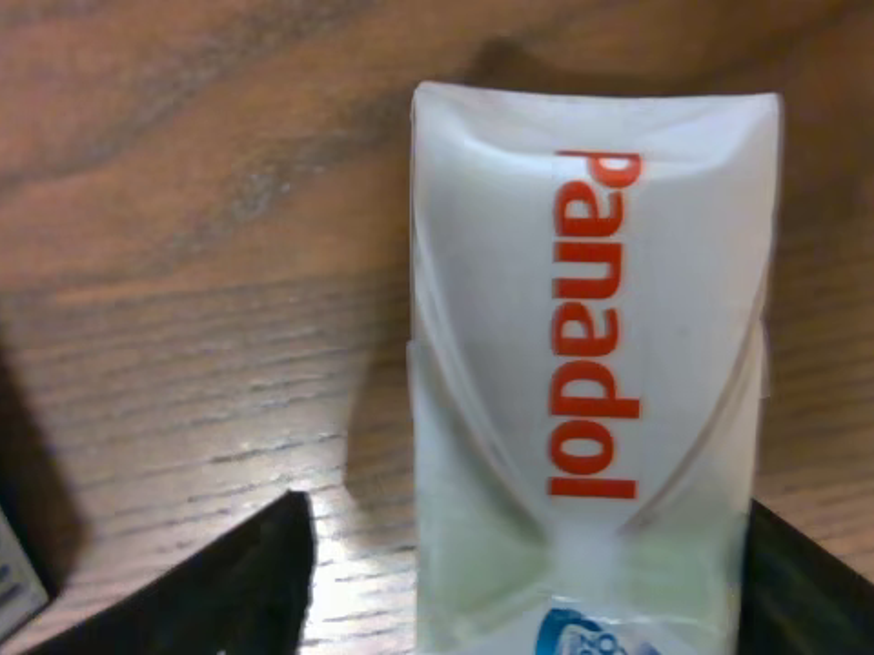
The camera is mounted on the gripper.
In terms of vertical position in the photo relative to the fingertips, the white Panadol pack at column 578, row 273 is further up.
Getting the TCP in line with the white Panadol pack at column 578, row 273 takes 8 mm to the right and 46 mm up.
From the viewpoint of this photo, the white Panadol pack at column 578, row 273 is 74 mm away.
